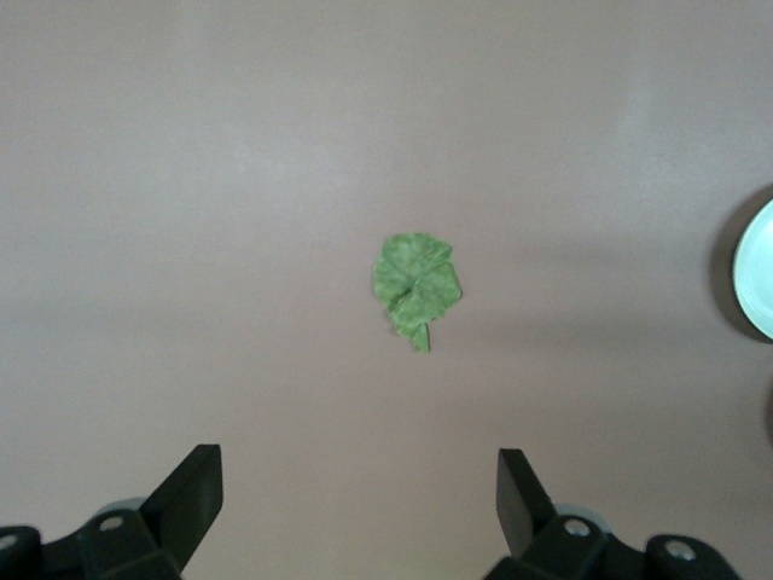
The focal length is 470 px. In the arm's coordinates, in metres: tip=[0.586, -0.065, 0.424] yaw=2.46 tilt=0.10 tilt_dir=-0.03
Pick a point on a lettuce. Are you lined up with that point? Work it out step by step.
Lettuce: pixel (414, 285)
Spot straight below the gripper: (408, 295)
Error right in the image ≈ 0.008 m
Error up in the image ≈ 0.012 m
Image right, in the arm's axes = (cos(yaw), sin(yaw)) = (cos(2.46), sin(2.46)) = (-0.777, 0.630)
Image up, in the arm's axes = (-sin(yaw), cos(yaw)) = (-0.630, -0.777)
Move = error right · image right + error up · image up = 0.008 · (-0.777, 0.630) + 0.012 · (-0.630, -0.777) = (-0.014, -0.004) m
Goal = tip + move = (0.586, -0.065) + (-0.014, -0.004) = (0.572, -0.069) m
Distance to move = √((-0.014)² + (-0.004)²) = 0.015 m
Lined up (within 0.02 m)? 0.015 < 0.02, so yes
